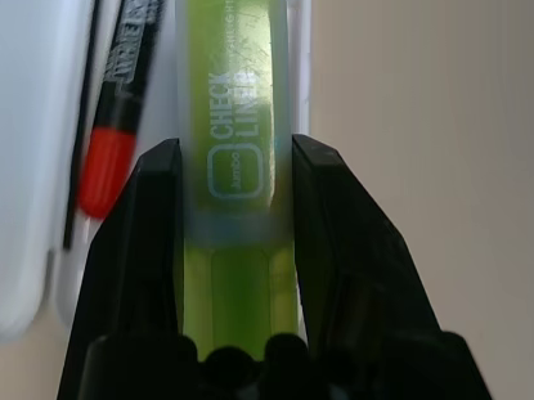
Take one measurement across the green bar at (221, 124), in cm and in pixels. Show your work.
True size ≈ 2.4 cm
Opposite edges: (181, 125), (289, 124)
Size in pixels = √((289 - 181)² + (125 - 124)²) = 108 px
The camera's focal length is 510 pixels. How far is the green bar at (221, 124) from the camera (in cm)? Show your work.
Distance from the camera = focal length × true size / size in pixels = 510 × 2.4 / 108 = 11.3 cm
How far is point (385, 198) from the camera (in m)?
0.187
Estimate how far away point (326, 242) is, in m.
0.084
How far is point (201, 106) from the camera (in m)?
0.113
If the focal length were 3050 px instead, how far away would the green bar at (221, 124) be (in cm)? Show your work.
Distance from the camera = focal length × true size / size in pixels = 3050 × 2.4 / 108 = 67.8 cm
